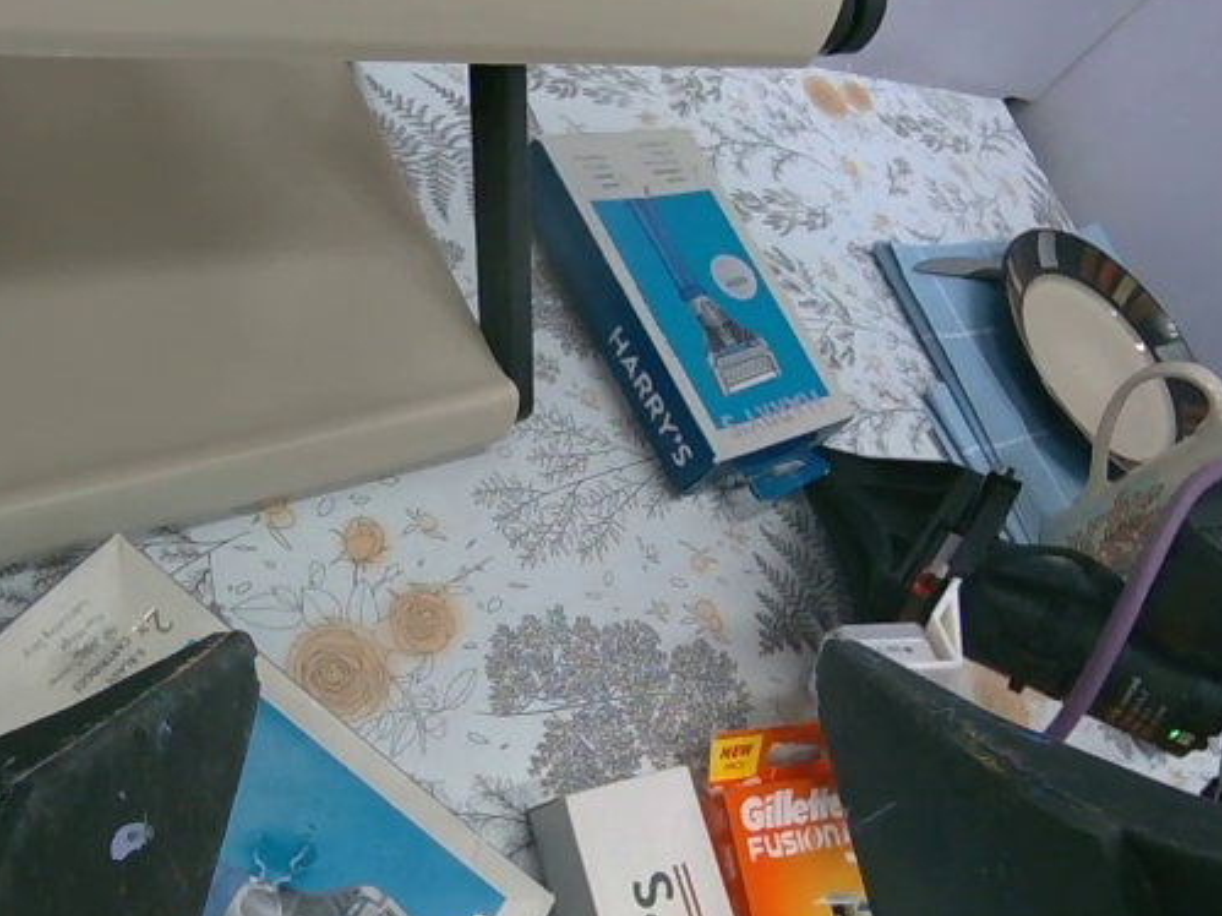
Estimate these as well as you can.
1. Tell me whether the blue-and-white box near column 723, row 375 is left or right of the beige mug in the image.
Left.
2. Hey, can you tell me whether the blue-and-white box near column 723, row 375 is closer to the camera or farther from it than the plate near column 1088, row 319?
Closer.
3. Compared to the beige mug, which way vertically is the blue-and-white box near column 723, row 375 in the image, down or up?
Up.
4. Getting the blue-and-white box near column 723, row 375 to the plate near column 1088, row 319 means moving it which way on screen, right or left?
Right.
